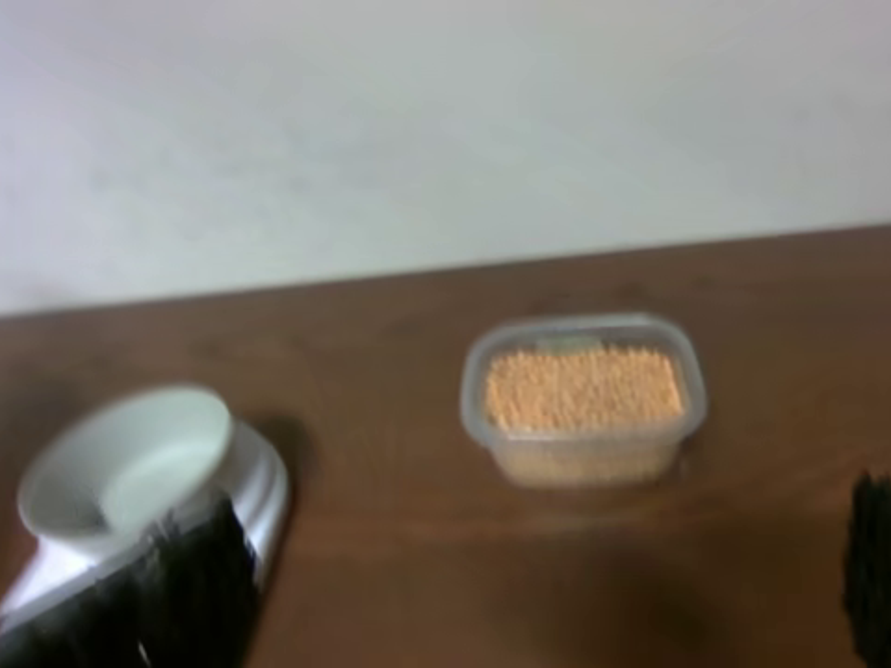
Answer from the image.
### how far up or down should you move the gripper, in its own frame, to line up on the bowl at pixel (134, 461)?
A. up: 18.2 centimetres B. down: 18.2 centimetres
B

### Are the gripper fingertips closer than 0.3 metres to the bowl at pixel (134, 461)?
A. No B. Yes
A

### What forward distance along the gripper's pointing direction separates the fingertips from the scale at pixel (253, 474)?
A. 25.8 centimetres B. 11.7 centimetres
A

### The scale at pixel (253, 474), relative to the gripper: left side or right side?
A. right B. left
B

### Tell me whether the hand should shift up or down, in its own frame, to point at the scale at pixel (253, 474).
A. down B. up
A

